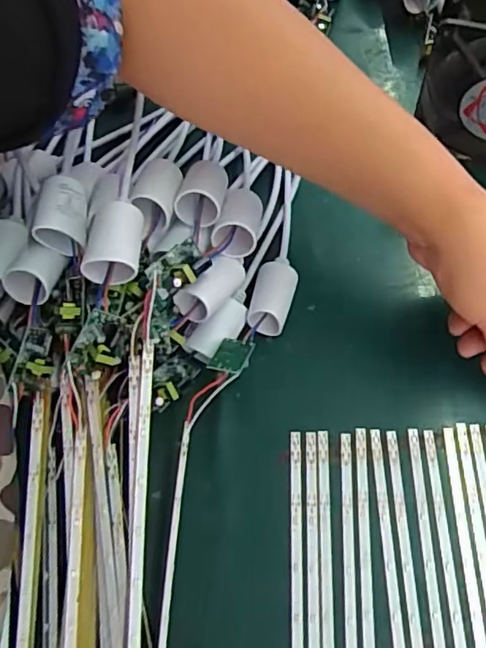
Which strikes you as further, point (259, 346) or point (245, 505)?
point (259, 346)

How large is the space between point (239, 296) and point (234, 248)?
0.037 m

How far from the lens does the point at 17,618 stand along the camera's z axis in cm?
30.6

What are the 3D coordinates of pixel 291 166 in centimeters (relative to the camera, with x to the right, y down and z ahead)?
(3.0, -9.7, 34.1)

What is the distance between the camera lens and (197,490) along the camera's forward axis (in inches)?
13.88

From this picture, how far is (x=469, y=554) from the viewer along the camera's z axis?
0.329 metres

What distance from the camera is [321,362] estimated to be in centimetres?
38.2

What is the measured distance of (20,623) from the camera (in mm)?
305

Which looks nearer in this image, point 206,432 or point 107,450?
point 107,450

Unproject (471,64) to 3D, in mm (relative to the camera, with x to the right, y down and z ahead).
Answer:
(153, -174, 363)

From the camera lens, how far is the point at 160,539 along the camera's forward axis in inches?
13.77

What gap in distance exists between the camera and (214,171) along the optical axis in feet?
1.223

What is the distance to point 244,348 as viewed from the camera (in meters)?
0.363

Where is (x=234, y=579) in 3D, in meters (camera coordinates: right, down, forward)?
(-0.004, 0.147, 0.337)

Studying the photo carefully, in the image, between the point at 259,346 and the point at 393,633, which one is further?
the point at 259,346

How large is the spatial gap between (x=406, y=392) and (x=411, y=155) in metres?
0.160

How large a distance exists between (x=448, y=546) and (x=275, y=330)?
0.167 m

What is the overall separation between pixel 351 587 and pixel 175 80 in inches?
12.09

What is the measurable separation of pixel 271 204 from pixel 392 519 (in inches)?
9.24

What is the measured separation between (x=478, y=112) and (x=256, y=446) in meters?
0.279

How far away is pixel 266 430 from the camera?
36.4 cm
